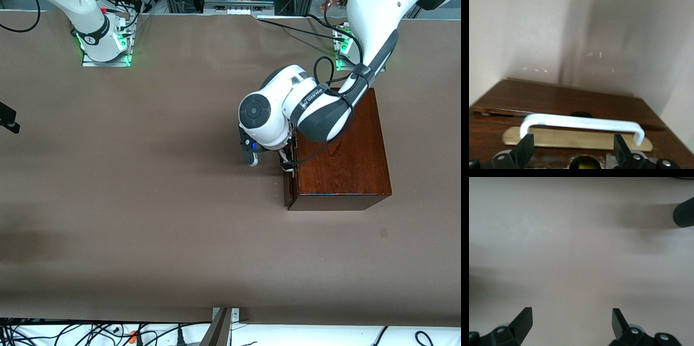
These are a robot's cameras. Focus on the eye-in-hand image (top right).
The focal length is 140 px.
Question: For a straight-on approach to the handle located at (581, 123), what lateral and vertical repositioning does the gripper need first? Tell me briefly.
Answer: Correction is 1.0 centimeters right and 1.6 centimeters up.

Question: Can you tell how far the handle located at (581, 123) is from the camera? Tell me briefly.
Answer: Its depth is about 16.9 centimeters.

